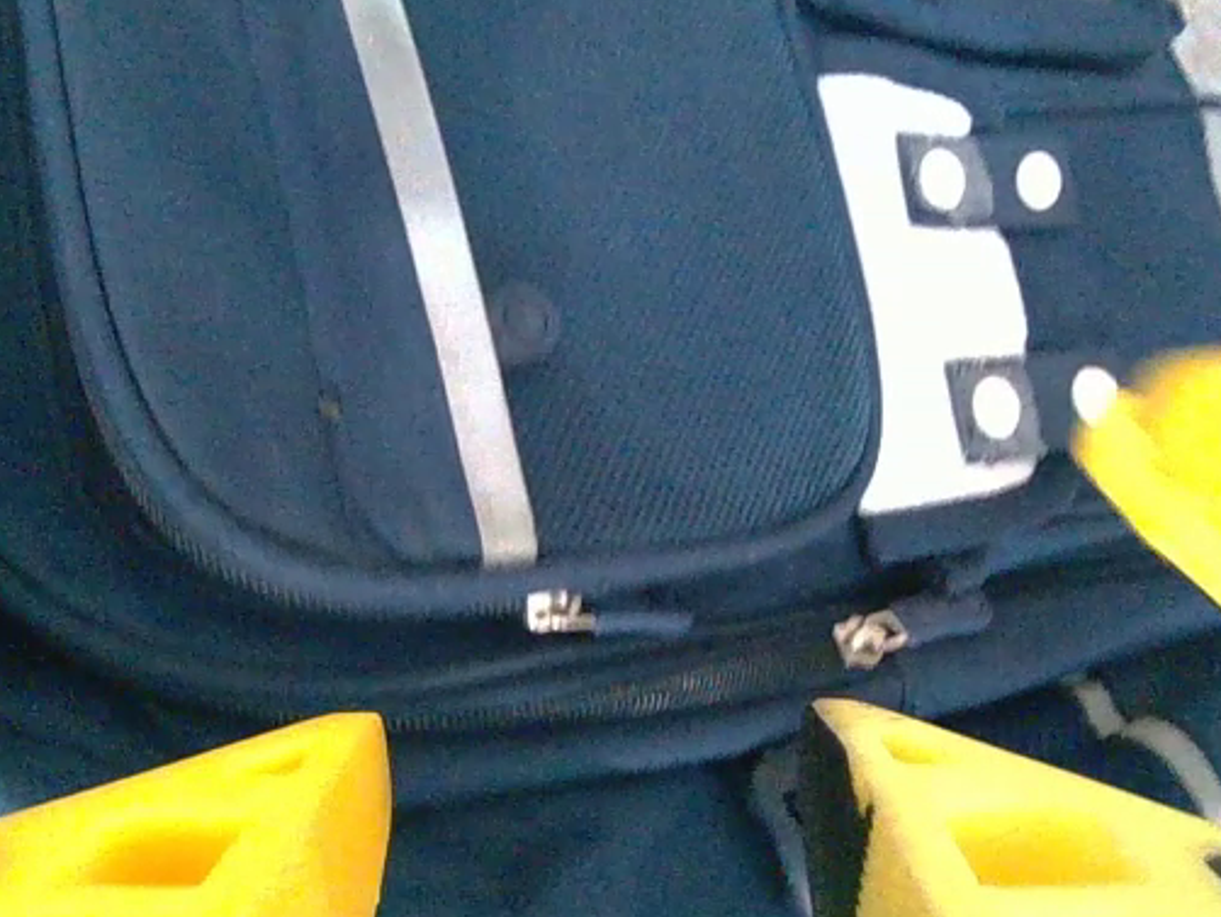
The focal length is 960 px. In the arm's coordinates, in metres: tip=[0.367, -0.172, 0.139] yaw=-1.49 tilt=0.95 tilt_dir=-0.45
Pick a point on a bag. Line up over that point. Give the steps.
Bag: pixel (524, 288)
Where the gripper would land: (380, 747)
Error right in the picture ≈ 0.024 m
Error up in the picture ≈ 0.079 m
Picture right, in the arm's axes = (cos(yaw), sin(yaw)) = (cos(-1.49), sin(-1.49)) = (0.081, -0.997)
Picture up, in the arm's axes = (-sin(yaw), cos(yaw)) = (0.997, 0.081)
Move = error right × picture right + error up × picture up = 0.024 × (0.081, -0.997) + 0.079 × (0.997, 0.081) = (0.081, -0.018) m
New position = tip + move = (0.367, -0.172) + (0.081, -0.018) = (0.448, -0.190) m
Distance to move = √(0.081² + (-0.018)²) = 0.083 m
Lined up already (within 0.02 m)? 0.083 ≥ 0.02, so no
